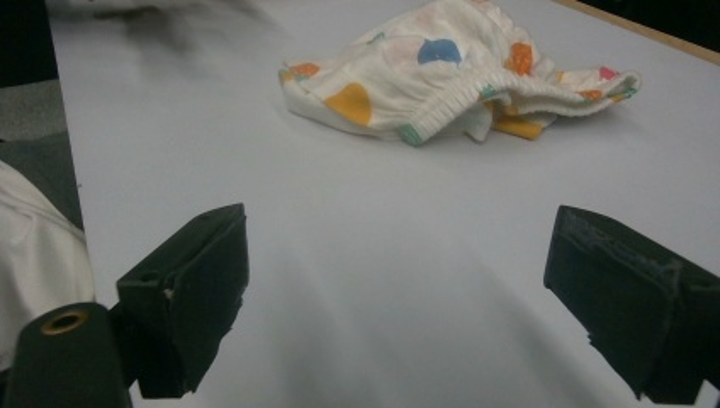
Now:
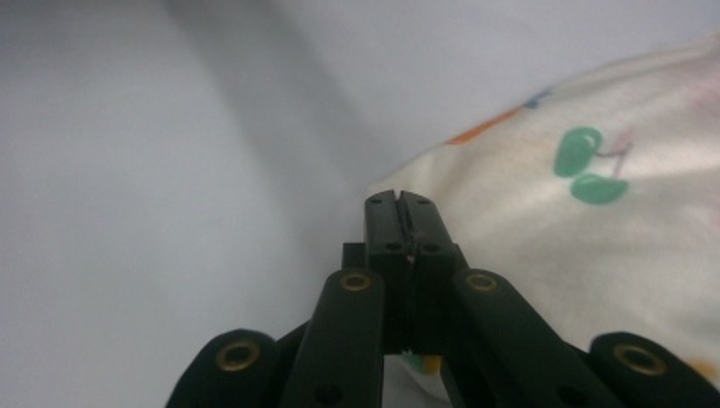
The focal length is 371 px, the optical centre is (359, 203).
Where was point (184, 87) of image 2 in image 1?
[190, 62]
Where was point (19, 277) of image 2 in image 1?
[106, 113]
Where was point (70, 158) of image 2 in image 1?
[134, 82]
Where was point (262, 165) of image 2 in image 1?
[220, 84]
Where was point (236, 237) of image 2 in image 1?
[203, 104]
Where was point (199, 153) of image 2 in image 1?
[192, 81]
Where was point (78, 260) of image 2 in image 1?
[132, 109]
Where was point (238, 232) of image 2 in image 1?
[204, 102]
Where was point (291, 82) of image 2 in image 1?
[241, 61]
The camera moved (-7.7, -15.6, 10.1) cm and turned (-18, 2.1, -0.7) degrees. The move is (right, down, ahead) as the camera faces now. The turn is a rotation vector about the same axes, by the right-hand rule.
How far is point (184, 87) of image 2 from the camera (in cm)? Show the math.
Match in image 1: (190, 62)
Lens distortion: small
Without the rotation = (190, 62) rotated by (18, -2.1, 0.7) degrees = (140, -103)
Parallax in y = -103 − 87 = -190 px
Pixels from centre = -103 − 203 = -306 px
Depth = (focal length × move down − pixels from centre × move ahead) ÷ parallax = (371 × (-15.6) − (-306) × 10.1) ÷ (-190) = (-5787.6 − (-3090.6)) ÷ (-190) = -2697 ÷ (-190) = 14.2 cm
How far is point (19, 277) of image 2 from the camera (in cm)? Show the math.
Match in image 1: (106, 113)
Lens distortion: small
Without the rotation = (106, 113) rotated by (18, -2.1, 0.7) degrees = (48, -35)
Parallax in y = -35 − 277 = -312 px
Pixels from centre = -35 − 203 = -238 px
Depth = (focal length × move down − pixels from centre × move ahead) ÷ parallax = (371 × (-15.6) − (-238) × 10.1) ÷ (-312) = (-5787.6 − (-2403.8)) ÷ (-312) = -3383.8 ÷ (-312) = 10.8 cm
